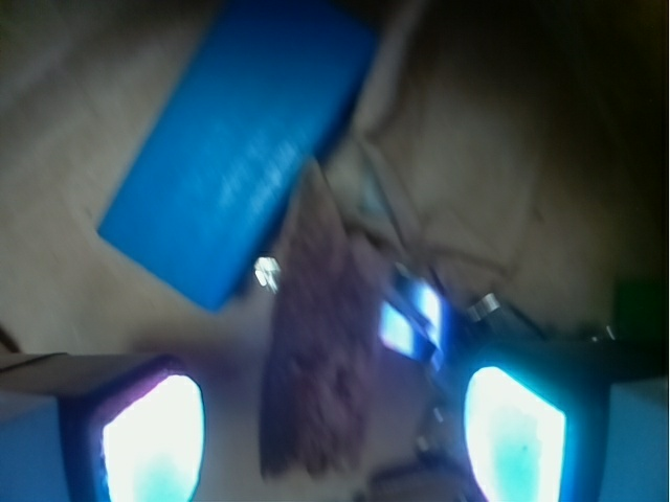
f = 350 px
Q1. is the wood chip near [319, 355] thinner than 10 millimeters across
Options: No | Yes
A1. No

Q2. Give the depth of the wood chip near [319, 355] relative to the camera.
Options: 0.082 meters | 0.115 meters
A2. 0.082 meters

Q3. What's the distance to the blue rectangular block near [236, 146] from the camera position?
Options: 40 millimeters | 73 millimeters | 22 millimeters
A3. 73 millimeters

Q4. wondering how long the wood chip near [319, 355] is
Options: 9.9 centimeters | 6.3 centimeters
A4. 6.3 centimeters

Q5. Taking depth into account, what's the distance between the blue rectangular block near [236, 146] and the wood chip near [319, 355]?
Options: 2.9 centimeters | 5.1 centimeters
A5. 5.1 centimeters

